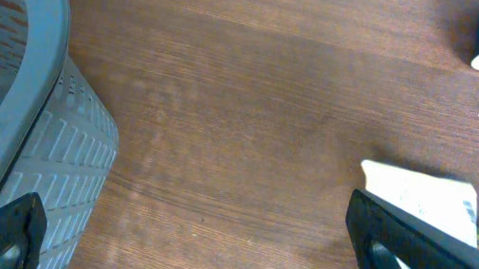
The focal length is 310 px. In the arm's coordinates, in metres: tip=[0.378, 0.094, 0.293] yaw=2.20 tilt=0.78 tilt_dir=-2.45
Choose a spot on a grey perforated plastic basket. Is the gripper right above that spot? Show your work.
Grey perforated plastic basket: at (6, 131)
Where the gripper would land: (211, 203)
Error right in the image ≈ -0.084 m
Error up in the image ≈ 0.030 m
Image right, in the arm's axes = (cos(yaw), sin(yaw)) = (cos(2.20), sin(2.20)) = (-0.589, 0.808)
Image up, in the arm's axes = (-sin(yaw), cos(yaw)) = (-0.808, -0.589)
Move = error right × image right + error up × image up = -0.084 × (-0.589, 0.808) + 0.030 × (-0.808, -0.589) = (0.025, -0.086) m
New position = tip + move = (0.378, 0.094) + (0.025, -0.086) = (0.403, 0.008) m
Length of the move = √(0.025² + (-0.086)²) = 0.090 m
Lined up (within 0.02 m)? 0.090 ≥ 0.02, so no
